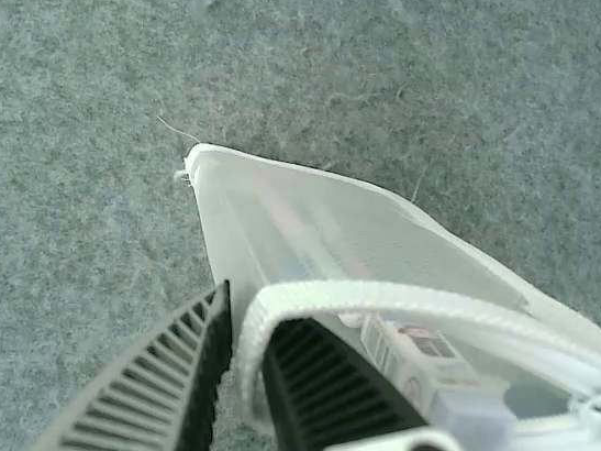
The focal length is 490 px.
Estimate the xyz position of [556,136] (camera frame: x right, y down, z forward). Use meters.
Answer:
(0.162, -0.056, 0.322)

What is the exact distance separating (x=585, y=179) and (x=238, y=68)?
0.23 meters

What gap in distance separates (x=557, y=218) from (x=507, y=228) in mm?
35

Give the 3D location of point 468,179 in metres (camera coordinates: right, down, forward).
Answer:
(0.104, -0.028, 0.311)

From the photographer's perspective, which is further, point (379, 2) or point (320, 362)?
point (379, 2)

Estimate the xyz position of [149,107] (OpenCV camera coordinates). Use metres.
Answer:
(-0.084, -0.066, 0.277)

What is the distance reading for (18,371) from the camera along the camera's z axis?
0.26 metres

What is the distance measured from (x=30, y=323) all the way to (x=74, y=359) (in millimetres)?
30

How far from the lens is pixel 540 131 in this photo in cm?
32.0

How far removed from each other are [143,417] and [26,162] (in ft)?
0.74

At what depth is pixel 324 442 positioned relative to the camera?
0.08 metres

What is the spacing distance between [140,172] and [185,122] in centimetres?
3.8

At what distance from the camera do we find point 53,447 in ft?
0.25

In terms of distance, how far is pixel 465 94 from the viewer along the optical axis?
1.023ft

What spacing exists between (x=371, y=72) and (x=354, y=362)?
0.24m

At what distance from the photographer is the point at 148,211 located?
275 millimetres

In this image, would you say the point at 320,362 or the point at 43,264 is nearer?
the point at 320,362

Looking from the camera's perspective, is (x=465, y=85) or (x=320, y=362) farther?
(x=465, y=85)

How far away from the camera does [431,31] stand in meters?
0.31

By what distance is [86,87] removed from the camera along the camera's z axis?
27.2 cm

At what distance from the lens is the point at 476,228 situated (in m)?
0.31
